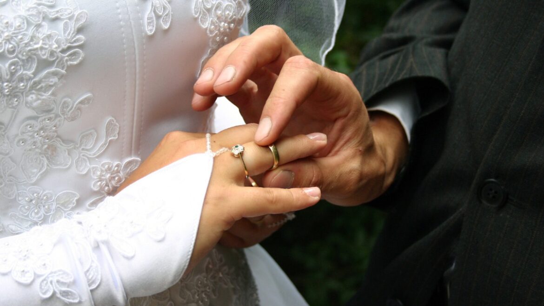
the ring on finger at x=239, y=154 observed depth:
16 in
